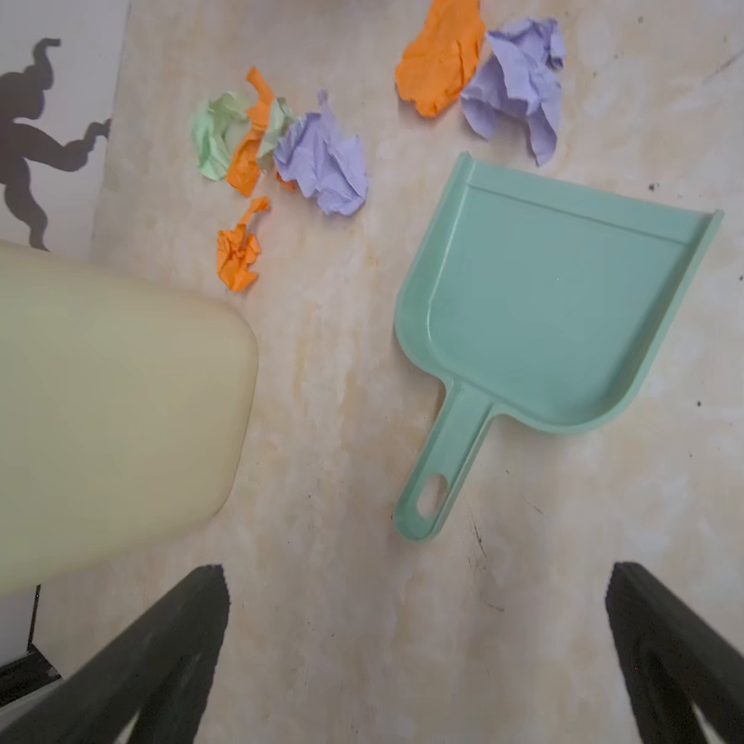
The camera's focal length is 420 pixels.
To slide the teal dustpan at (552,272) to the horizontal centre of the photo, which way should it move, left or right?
left
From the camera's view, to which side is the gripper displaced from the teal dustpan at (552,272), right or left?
left
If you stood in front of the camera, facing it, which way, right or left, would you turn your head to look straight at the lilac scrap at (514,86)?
left
